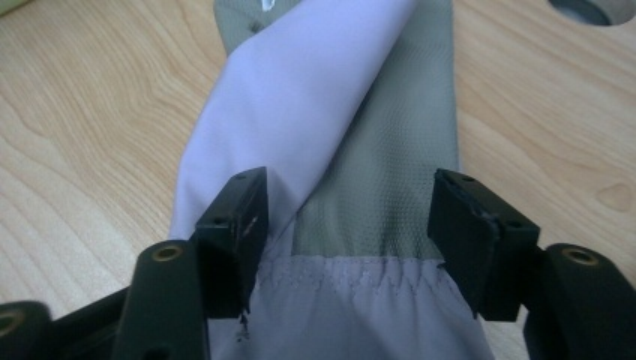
Measured from the camera, pixel (x=84, y=131) is 6 inches away.
Measured from the camera, pixel (x=470, y=95) is 6 inches away.
Checking pixel (x=378, y=285) against pixel (x=161, y=42), the farther from the camera turns out to be pixel (x=161, y=42).
The nearer to the camera, of pixel (x=288, y=263) and pixel (x=107, y=77), is pixel (x=288, y=263).
The distance from pixel (x=107, y=77) to pixel (x=288, y=263) is 5 inches.
Pixel (x=236, y=156) is at a depth of 4 inches.
